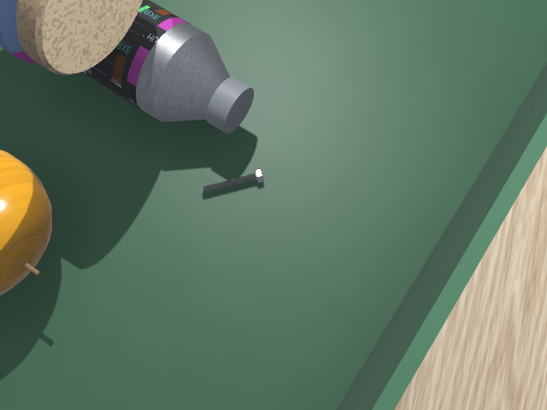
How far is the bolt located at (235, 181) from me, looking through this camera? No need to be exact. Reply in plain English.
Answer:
The camera is separated from the bolt located at (235, 181) by 370 millimeters.
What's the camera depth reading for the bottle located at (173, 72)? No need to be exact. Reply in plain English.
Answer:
The depth of the bottle located at (173, 72) is 340 millimeters.
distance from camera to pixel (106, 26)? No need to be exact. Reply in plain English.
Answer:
The camera depth at pixel (106, 26) is 318 millimeters.
